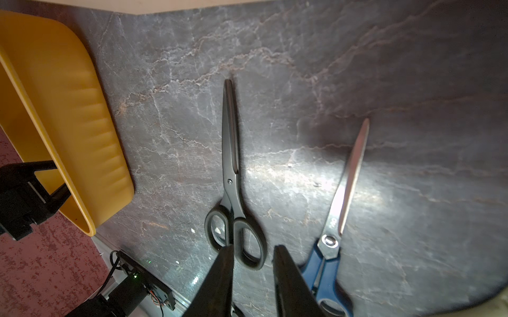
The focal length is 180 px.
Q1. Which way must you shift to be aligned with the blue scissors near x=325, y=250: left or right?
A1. Right

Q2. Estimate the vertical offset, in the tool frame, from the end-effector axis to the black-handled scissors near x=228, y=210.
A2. Down by 3.3 centimeters

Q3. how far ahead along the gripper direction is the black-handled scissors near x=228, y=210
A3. 6.9 centimeters

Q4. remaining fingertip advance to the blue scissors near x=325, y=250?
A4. 2.8 centimeters

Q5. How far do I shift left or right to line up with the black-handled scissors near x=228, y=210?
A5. Left by 2.2 centimeters

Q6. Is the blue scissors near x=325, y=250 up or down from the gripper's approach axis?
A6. Down

